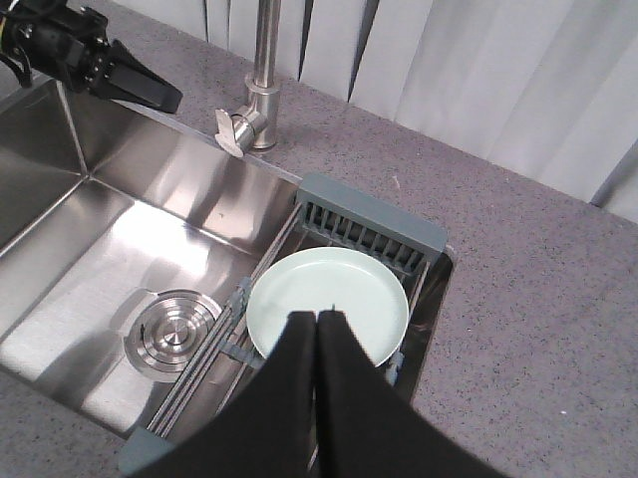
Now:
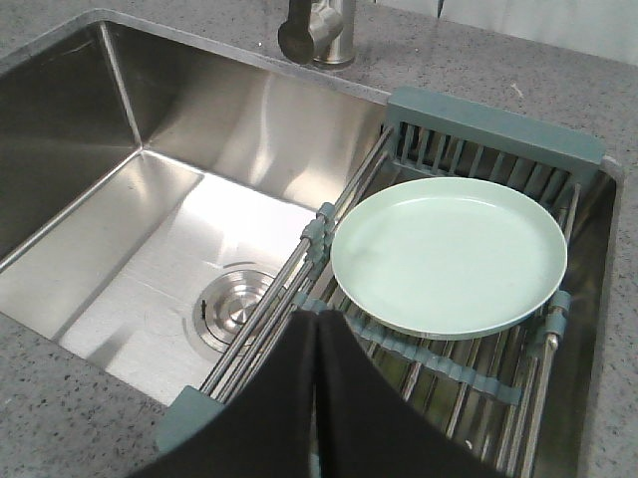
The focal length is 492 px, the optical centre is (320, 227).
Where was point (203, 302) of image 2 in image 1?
[142, 326]
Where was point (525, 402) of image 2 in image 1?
hidden
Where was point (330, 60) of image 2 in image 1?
[257, 145]
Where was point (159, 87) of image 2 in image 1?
[108, 135]
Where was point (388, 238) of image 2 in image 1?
[291, 295]
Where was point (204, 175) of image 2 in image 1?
[144, 207]
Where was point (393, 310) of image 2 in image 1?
hidden
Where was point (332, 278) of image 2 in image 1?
[245, 328]
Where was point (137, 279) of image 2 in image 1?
[83, 303]
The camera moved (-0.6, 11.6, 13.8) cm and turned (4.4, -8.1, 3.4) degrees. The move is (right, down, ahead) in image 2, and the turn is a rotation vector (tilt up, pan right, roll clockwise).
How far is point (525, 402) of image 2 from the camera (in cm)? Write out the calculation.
Same point in image 1: hidden, so can't triangulate
Depth by eye: about 32.1 cm
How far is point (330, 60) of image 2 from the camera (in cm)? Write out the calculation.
Same point in image 1: (257, 145)
Lens distortion: small
Corrected for the turn = (257, 145) rotated by (-4.4, 8.1, -3.4) degrees = (324, 186)
Parallax in y = 186 - 60 = 126 px
Pixels from centre = 186 - 227 = -41 px
Depth = (focal length * move down - pixels from centre * move ahead) / parallax = (492 * 11.6 - (-41) * 13.8) / 126 = (5707.2 - (-565.8)) / 126 = 6273 / 126 = 49.8 cm
